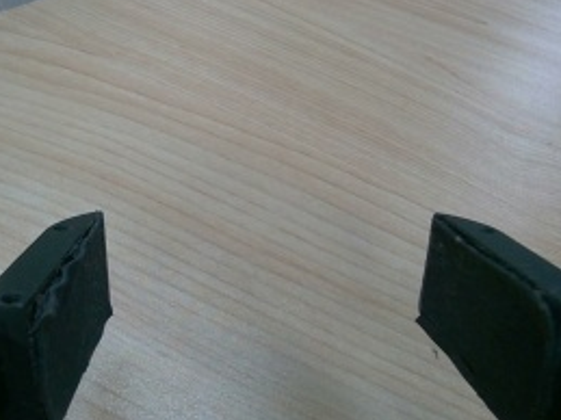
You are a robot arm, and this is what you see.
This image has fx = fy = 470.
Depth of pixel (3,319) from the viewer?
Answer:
6.2 cm
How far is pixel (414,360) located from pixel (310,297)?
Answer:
3.4 cm
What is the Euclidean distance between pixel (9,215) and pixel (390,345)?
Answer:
12.3 cm
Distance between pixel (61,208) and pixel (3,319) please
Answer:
9.0 cm
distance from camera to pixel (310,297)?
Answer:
14.6 cm
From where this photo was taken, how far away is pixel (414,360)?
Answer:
14.2 cm
